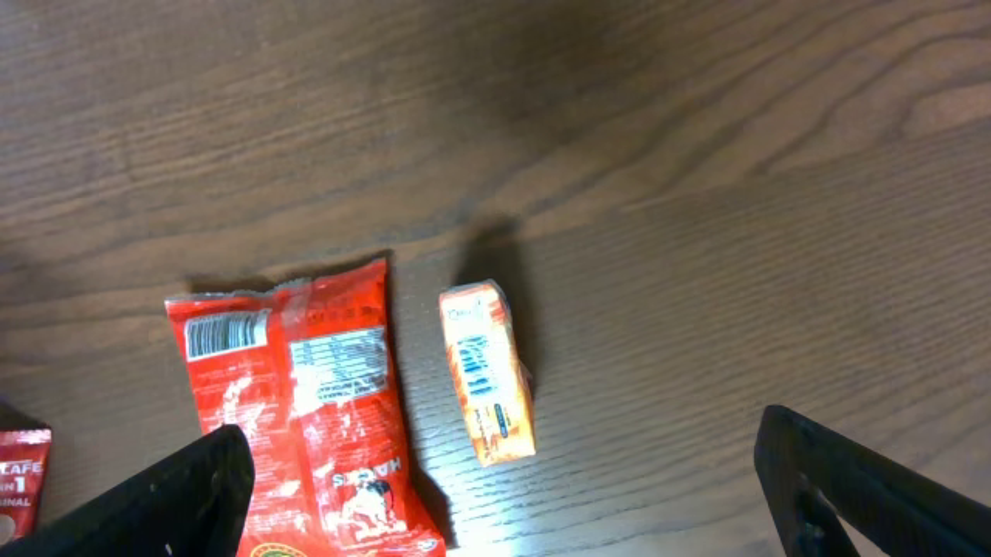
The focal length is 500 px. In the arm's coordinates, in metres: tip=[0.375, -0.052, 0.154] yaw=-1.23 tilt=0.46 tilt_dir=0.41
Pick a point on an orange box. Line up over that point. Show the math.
Orange box: at (483, 361)
Where the gripper would land: (501, 369)
Offset right in the picture ≈ -0.007 m
Offset up in the picture ≈ 0.004 m
Picture right, in the arm's axes = (cos(yaw), sin(yaw)) = (cos(-1.23), sin(-1.23)) = (0.334, -0.942)
Picture up, in the arm's axes = (-sin(yaw), cos(yaw)) = (0.942, 0.334)
Move = offset right × picture right + offset up × picture up = -0.007 × (0.334, -0.942) + 0.004 × (0.942, 0.334) = (0.001, 0.008) m
New position = tip + move = (0.375, -0.052) + (0.001, 0.008) = (0.376, -0.044) m
Length of the move = √(0.001² + 0.008²) = 0.008 m
Already lined up (within 0.02 m)? 0.008 < 0.02, so yes
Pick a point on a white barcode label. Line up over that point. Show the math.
White barcode label: at (222, 333)
Where the gripper would land: (501, 369)
Offset right in the picture ≈ -0.132 m
Offset up in the picture ≈ 0.012 m
Picture right, in the arm's axes = (cos(yaw), sin(yaw)) = (cos(-1.23), sin(-1.23)) = (0.334, -0.942)
Picture up, in the arm's axes = (-sin(yaw), cos(yaw)) = (0.942, 0.334)
Move = offset right × picture right + offset up × picture up = -0.132 × (0.334, -0.942) + 0.012 × (0.942, 0.334) = (-0.033, 0.128) m
New position = tip + move = (0.375, -0.052) + (-0.033, 0.128) = (0.342, 0.076) m
Length of the move = √((-0.033)² + 0.128²) = 0.132 m
Already lined up (within 0.02 m)? 0.132 ≥ 0.02, so no
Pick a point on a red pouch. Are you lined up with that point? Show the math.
Red pouch: at (284, 348)
Where the gripper would land: (501, 369)
Offset right in the picture ≈ -0.100 m
Offset up in the picture ≈ 0.005 m
Picture right, in the arm's axes = (cos(yaw), sin(yaw)) = (cos(-1.23), sin(-1.23)) = (0.334, -0.942)
Picture up, in the arm's axes = (-sin(yaw), cos(yaw)) = (0.942, 0.334)
Move = offset right × picture right + offset up × picture up = -0.100 × (0.334, -0.942) + 0.005 × (0.942, 0.334) = (-0.029, 0.096) m
New position = tip + move = (0.375, -0.052) + (-0.029, 0.096) = (0.346, 0.044) m
Length of the move = √((-0.029)² + 0.096²) = 0.100 m
Lined up (within 0.02 m)? 0.100 ≥ 0.02, so no
